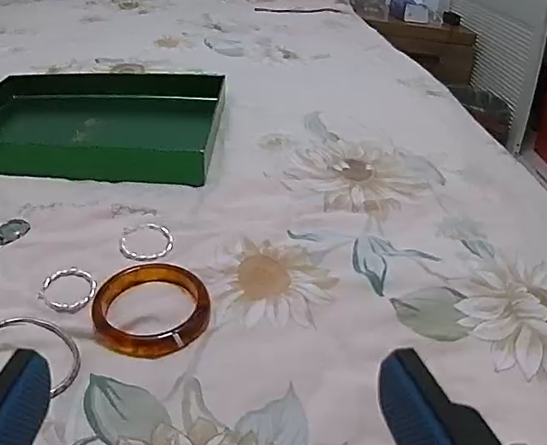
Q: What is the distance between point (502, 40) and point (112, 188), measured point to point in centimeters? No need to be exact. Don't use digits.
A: one hundred fifty-eight centimetres
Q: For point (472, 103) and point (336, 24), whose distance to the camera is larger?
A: point (472, 103)
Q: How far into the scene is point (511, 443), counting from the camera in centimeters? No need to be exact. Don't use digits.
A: twenty-four centimetres
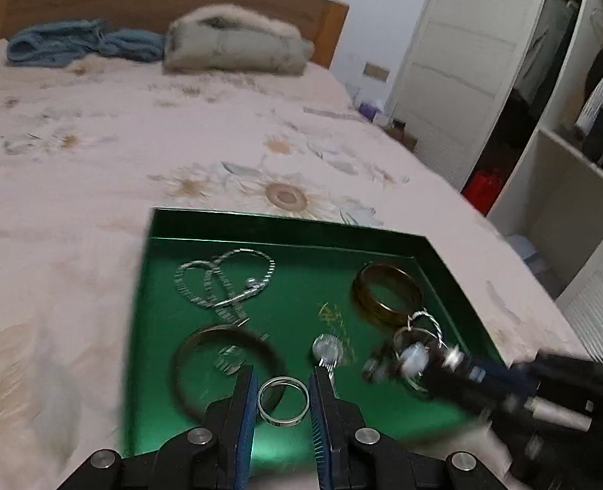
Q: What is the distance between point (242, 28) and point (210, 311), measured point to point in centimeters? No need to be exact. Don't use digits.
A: one hundred seventeen centimetres
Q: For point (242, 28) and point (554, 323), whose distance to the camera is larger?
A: point (242, 28)
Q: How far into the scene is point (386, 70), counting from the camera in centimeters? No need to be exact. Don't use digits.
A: one hundred sixty-nine centimetres
